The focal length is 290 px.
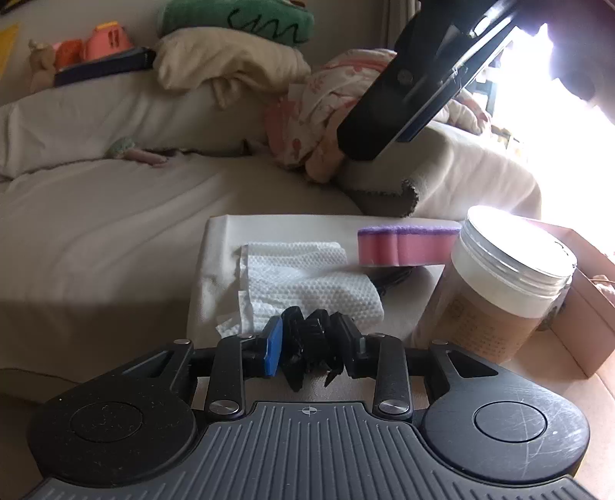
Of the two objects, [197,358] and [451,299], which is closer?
[197,358]

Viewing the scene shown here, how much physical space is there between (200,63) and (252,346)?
2.561 feet

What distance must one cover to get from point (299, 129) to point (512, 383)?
641 mm

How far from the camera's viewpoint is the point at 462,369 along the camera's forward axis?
77 mm

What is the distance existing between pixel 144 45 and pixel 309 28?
0.527 m

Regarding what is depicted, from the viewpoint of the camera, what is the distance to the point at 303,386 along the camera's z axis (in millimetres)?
146

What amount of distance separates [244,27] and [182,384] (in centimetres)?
87.1

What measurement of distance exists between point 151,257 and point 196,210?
0.130 m

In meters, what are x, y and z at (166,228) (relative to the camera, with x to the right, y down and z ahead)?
(-0.213, -0.040, 0.393)

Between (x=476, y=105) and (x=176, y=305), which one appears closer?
(x=176, y=305)

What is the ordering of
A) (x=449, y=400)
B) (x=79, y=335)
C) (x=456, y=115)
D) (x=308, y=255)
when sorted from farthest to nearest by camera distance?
(x=456, y=115)
(x=79, y=335)
(x=308, y=255)
(x=449, y=400)

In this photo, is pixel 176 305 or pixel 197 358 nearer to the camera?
pixel 197 358

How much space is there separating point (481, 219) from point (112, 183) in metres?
0.649

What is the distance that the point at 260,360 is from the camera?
9.1 centimetres

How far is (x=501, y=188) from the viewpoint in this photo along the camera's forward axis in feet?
1.232

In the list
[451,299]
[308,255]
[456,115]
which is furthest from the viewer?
[456,115]

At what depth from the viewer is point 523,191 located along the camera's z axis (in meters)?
0.387

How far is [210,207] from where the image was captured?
1.494 feet

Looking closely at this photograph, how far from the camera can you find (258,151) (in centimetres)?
79.0

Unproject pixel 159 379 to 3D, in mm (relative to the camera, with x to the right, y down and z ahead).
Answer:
(-41, 34, 66)

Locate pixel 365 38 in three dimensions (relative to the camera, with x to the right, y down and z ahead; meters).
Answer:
(0.219, -0.831, 0.863)

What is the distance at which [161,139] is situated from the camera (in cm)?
70.5

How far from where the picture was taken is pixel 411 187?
0.318 meters
